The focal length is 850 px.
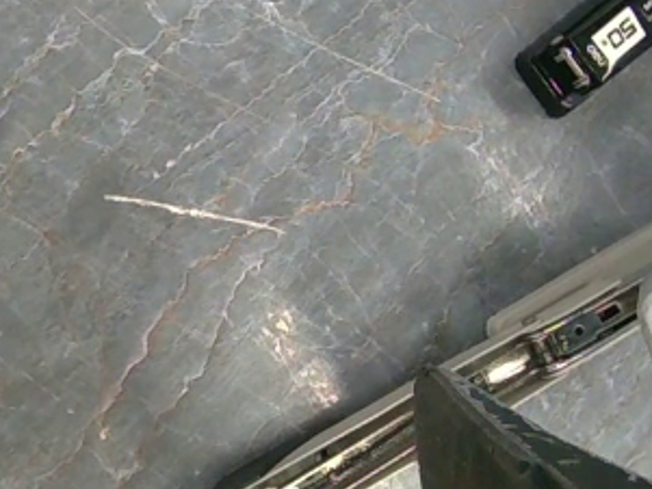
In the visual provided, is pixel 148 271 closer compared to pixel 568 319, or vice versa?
pixel 148 271

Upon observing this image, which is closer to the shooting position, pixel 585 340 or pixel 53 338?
pixel 53 338

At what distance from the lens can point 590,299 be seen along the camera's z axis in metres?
0.341

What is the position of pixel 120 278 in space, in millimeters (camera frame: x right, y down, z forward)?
(-76, 12, 306)

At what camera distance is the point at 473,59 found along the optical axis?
14.64 inches

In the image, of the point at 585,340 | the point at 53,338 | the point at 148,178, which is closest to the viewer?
the point at 53,338

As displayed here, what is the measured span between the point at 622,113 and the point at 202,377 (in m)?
0.221

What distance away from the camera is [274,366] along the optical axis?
32.2 cm

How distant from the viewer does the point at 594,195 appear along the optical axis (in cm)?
38.3

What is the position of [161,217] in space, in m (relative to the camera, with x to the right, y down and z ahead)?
(-0.062, -0.010, 0.315)

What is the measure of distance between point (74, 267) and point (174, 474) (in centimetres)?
8.4

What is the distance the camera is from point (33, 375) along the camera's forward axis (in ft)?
0.951

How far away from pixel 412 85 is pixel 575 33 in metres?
0.065

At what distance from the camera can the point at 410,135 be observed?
35.6 centimetres

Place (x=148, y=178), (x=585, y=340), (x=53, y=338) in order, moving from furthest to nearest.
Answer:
1. (x=585, y=340)
2. (x=148, y=178)
3. (x=53, y=338)

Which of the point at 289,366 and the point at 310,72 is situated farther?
the point at 310,72

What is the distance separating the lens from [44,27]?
0.309m

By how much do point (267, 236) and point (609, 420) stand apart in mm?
165

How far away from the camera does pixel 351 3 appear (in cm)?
35.6

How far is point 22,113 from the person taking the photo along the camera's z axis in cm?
30.2

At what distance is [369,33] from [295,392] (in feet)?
0.489

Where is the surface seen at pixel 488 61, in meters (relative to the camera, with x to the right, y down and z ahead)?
(0.067, -0.077, 0.374)

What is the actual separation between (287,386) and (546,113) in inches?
6.48
